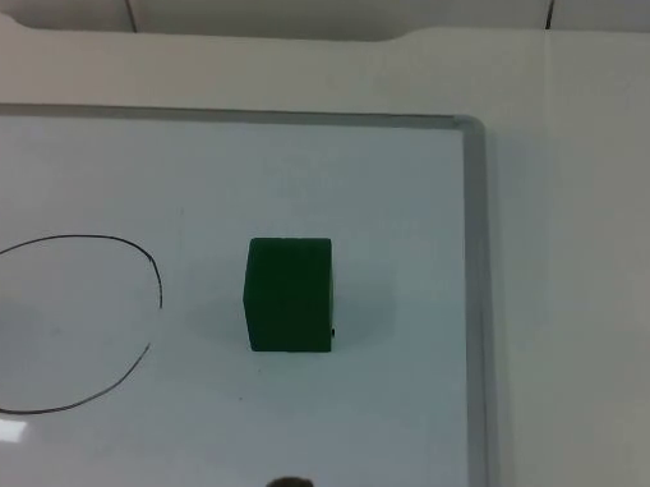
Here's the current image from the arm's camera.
**The green cube is how far from the camera in centimetres?**
43.6cm

**Compared to 2cm, is the green cube wider?**
yes

**Judging from the image, how far is the circle at (49,320) from the green cube at (287,286) in centimetres?**
16.6cm

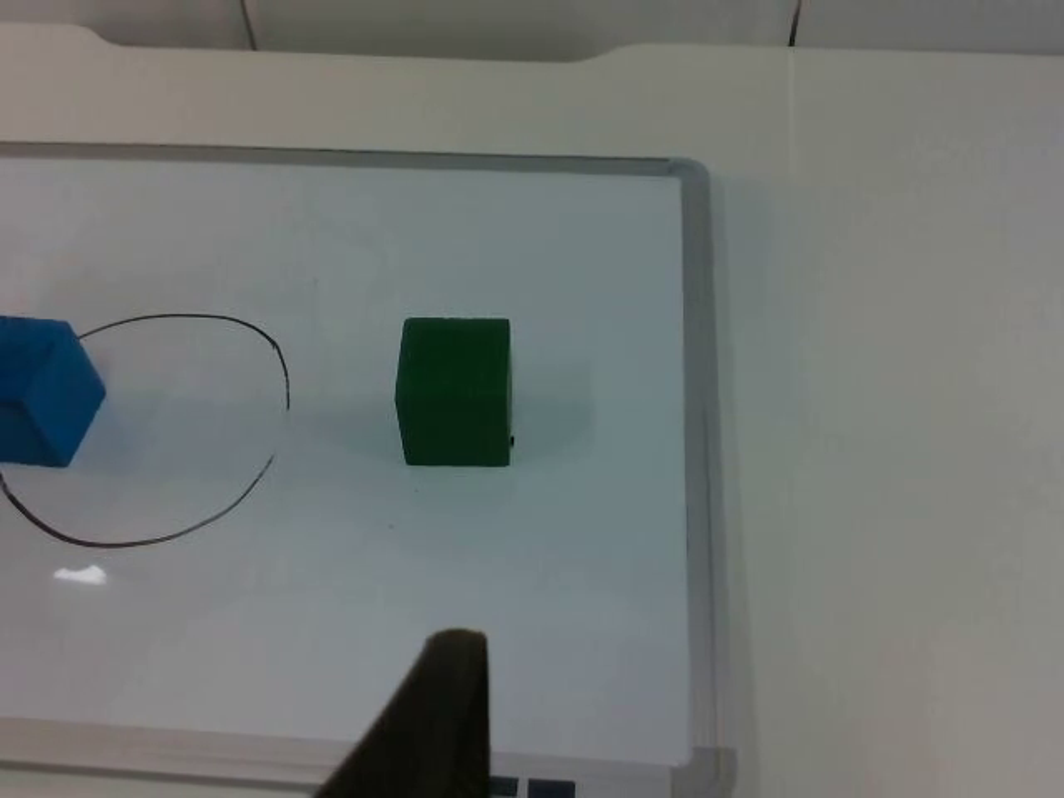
**The blue cube at (54,391) is how far from the camera in centimetres?**
44.9cm

**Judging from the image, how far is the green cube at (453,383) from the blue cube at (54,391) in centimetres?**
17.6cm

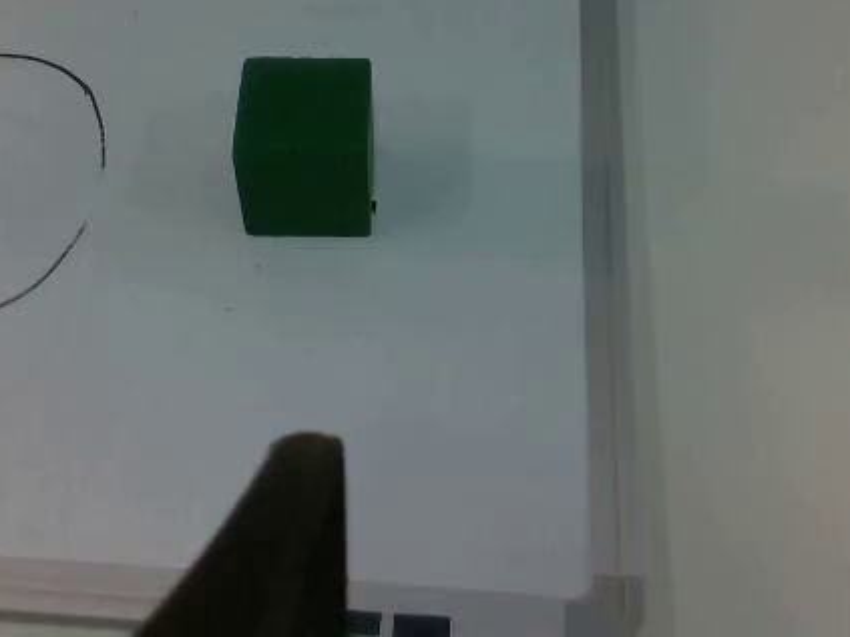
**The green cube is how far from the camera in centimetres?**
43.7cm

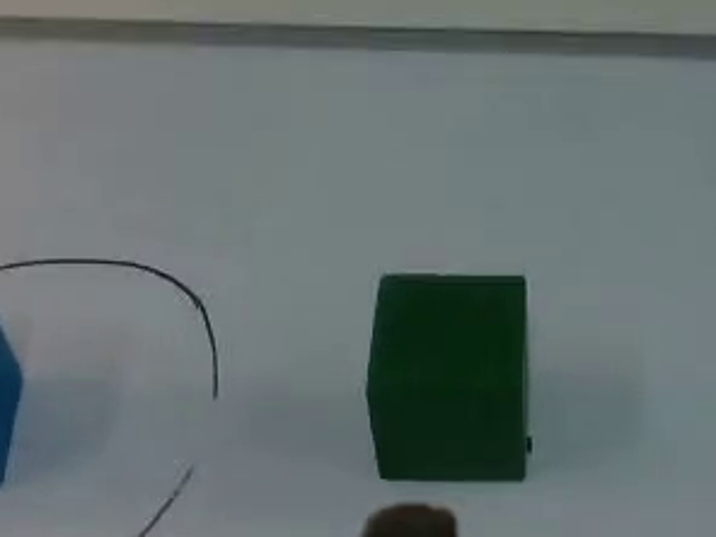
**The green cube is how far from the camera in centimetres?**
46.4cm

